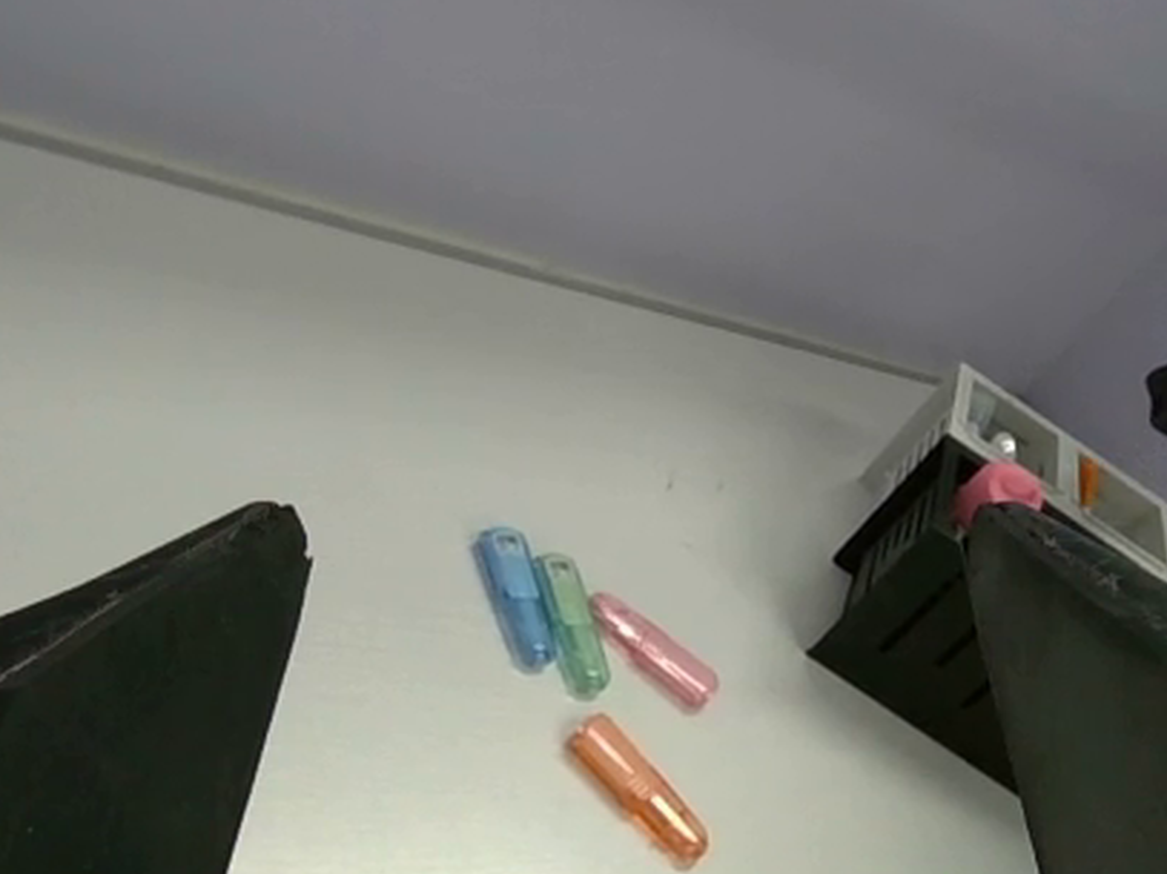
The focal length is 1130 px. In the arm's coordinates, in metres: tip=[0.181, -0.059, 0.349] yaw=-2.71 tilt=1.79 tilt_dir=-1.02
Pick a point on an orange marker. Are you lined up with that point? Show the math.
Orange marker: pixel (606, 755)
Where the gripper would land if lowered vertically: below the image
Gap right in the image ≈ 0.149 m
Gap up in the image ≈ 0.222 m
Image right, in the arm's axes = (cos(yaw), sin(yaw)) = (cos(-2.71), sin(-2.71)) = (-0.908, -0.418)
Image up, in the arm's axes = (-sin(yaw), cos(yaw)) = (0.418, -0.908)
Move = gap right × image right + gap up × image up = 0.149 × (-0.908, -0.418) + 0.222 × (0.418, -0.908) = (-0.042, -0.264) m
Target = tip + move = (0.181, -0.059) + (-0.042, -0.264) = (0.139, -0.323) m
Distance to move = √((-0.042)² + (-0.264)²) = 0.267 m
Lined up (within 0.02 m)? 0.267 ≥ 0.02, so no
